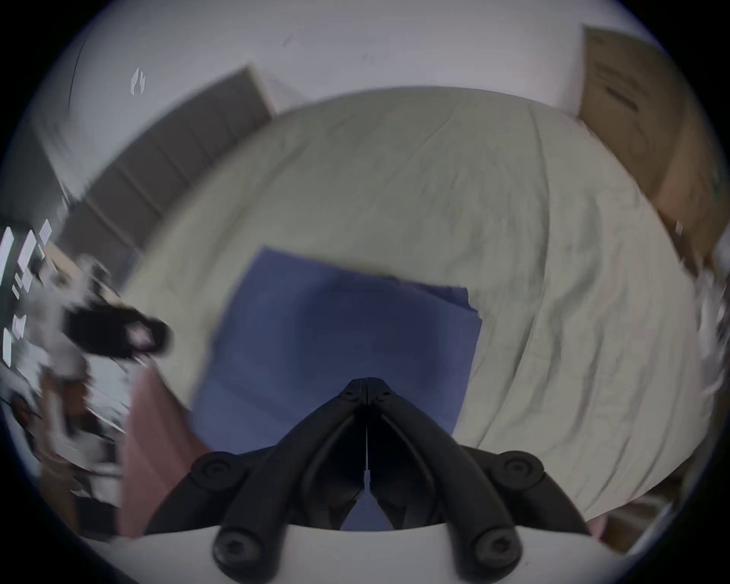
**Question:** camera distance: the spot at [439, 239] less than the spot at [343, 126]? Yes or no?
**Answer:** Yes

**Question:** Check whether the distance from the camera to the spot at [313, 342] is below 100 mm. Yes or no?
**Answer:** No

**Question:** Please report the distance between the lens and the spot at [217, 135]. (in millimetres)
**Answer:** 601

